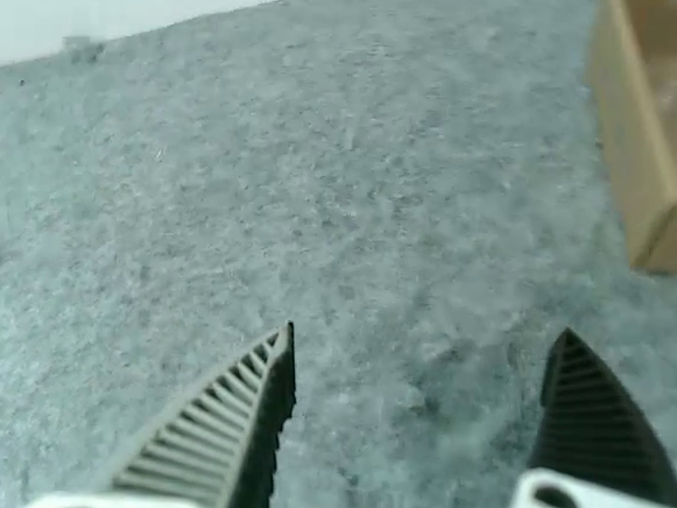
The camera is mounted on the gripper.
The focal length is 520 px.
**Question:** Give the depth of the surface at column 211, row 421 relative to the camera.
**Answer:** 0.091 m

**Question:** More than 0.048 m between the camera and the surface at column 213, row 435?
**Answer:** yep

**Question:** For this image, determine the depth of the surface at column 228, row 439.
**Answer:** 0.088 m

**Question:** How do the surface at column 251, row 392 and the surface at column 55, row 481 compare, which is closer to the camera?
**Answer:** the surface at column 251, row 392

